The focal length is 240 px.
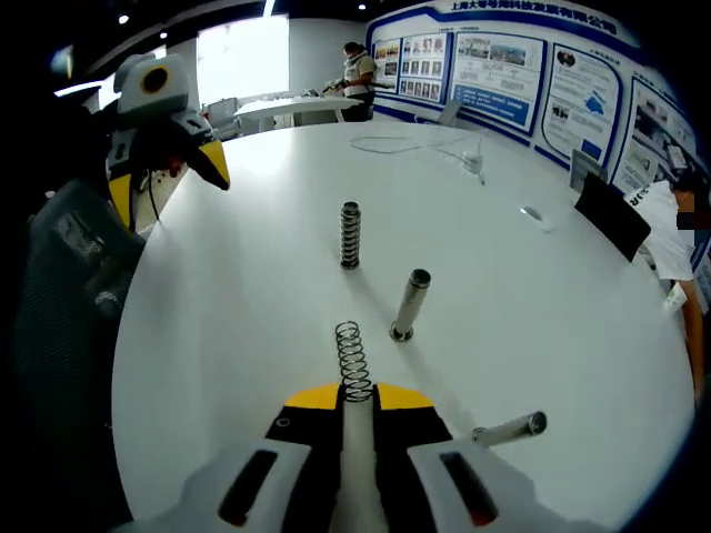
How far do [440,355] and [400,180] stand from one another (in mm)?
282

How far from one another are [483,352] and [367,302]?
0.098 meters

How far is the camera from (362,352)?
14.8 cm

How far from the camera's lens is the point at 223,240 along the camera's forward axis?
22.4 cm

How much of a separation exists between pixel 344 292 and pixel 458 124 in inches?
114.34

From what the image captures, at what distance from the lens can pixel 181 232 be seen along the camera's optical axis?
235 millimetres

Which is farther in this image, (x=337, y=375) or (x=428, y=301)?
(x=428, y=301)

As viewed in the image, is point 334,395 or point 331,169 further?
point 331,169

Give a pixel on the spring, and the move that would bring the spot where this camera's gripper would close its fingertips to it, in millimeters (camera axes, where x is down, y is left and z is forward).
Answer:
(352, 356), offset (-8, 8, 20)

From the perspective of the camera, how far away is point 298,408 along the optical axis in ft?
0.249

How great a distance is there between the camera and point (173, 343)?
5.34 inches

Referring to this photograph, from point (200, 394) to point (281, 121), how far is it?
473.4 centimetres

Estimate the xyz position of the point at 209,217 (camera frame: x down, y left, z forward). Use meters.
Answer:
(-0.077, 0.199, 0.258)

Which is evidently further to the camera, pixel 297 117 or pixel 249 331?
pixel 297 117

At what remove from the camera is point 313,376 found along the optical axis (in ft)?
0.441

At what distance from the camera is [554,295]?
0.621 feet

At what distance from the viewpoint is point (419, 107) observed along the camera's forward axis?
8.537 ft

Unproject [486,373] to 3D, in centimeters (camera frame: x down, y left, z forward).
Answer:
(7.0, -8.9, 13.7)
